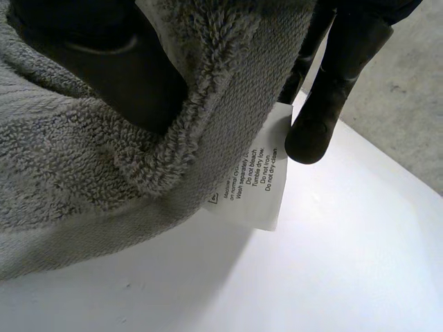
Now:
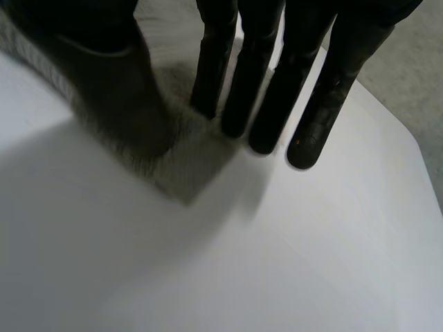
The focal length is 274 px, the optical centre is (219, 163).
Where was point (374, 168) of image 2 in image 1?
[419, 273]
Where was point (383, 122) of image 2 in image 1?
[415, 197]
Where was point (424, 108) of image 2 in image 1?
out of view
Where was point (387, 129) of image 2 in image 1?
[422, 206]
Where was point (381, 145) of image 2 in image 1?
[419, 234]
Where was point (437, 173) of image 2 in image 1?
out of view
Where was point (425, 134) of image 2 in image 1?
out of view
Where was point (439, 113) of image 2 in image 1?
out of view
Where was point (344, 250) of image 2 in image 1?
out of view
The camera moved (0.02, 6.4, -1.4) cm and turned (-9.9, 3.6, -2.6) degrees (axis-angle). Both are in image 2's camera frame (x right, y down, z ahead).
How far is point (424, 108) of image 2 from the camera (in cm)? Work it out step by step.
Same point in image 1: out of view, so can't triangulate
Estimated depth: about 56.3 cm
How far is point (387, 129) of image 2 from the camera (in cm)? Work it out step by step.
Same point in image 1: (422, 206)
Lens distortion: small
With the camera's turn undone = (422, 206) rotated by (9.9, -3.6, 2.6) degrees = (393, 166)
Parallax in y = 166 - 129 = 37 px
Pixels from centre = 166 - 163 = 3 px
Depth = (focal length * move down - pixels from centre * move ahead) / parallax = (274 * 6.4 - 3 * (-1.4)) / 37 = (1753.6 - (-4.2)) / 37 = 1757.8 / 37 = 47.5 cm
